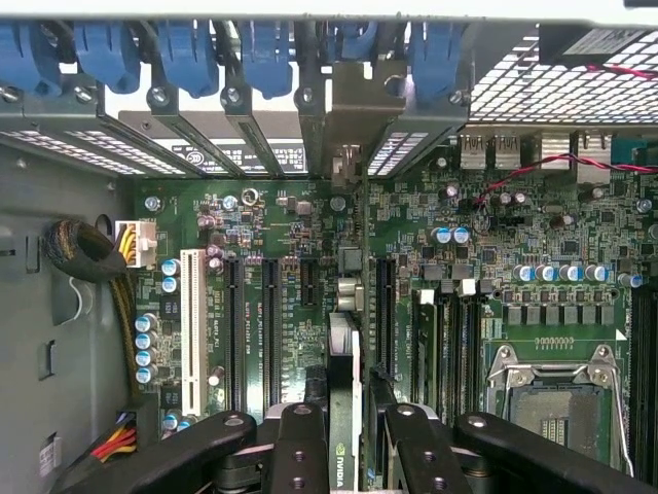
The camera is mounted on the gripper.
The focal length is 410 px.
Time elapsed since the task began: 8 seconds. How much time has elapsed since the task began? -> 8 seconds.
Find the depth of the spot at column 258, row 226. -> 0.221 m
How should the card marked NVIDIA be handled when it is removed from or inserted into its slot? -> Hold it by its edges, gently.
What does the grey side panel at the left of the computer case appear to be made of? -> Sheet metal.
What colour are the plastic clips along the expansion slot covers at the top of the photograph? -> The plastic clips are blue.
nearer the camera? the spot at column 90, row 305 or the spot at column 638, row 469 -> the spot at column 90, row 305
Find the distance between the motherboard at column 298, row 247 and the camera. -> 0.221 m
